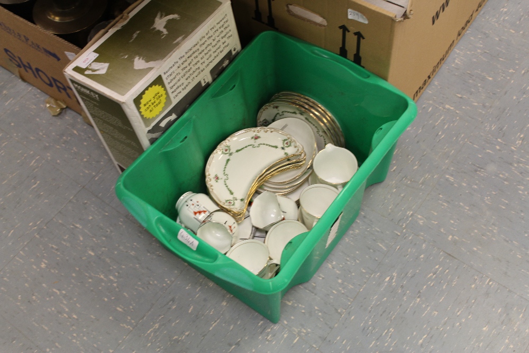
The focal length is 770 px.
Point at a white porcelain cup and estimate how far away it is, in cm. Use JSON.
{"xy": [254, 258], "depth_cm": 131.0}
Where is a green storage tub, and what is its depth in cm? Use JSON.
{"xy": [236, 112], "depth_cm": 139.3}
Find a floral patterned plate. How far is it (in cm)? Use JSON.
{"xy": [246, 164], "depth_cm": 137.1}
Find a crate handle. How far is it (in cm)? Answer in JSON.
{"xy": [202, 254], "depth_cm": 116.9}
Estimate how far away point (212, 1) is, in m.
1.260
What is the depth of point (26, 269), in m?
1.432
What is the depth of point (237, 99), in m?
1.372
